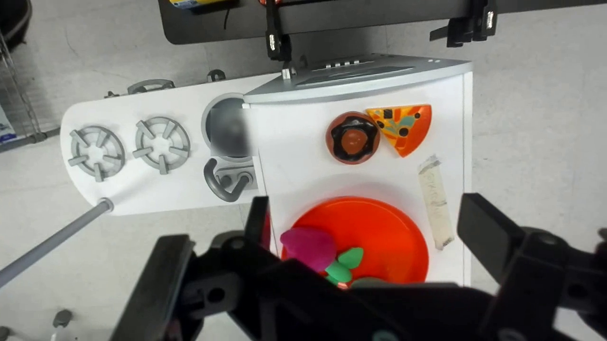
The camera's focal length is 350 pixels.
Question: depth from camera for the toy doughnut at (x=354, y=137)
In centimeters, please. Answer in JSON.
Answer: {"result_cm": 38.3}

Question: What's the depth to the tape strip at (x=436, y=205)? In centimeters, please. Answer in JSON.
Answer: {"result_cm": 42.4}

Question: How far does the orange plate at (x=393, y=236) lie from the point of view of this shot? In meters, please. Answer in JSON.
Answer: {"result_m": 0.438}

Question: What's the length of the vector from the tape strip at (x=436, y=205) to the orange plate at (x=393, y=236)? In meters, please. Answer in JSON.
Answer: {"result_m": 0.065}

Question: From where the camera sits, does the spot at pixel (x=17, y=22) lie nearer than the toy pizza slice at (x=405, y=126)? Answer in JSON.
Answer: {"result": false}

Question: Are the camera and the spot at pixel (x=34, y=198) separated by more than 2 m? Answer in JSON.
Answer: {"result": false}

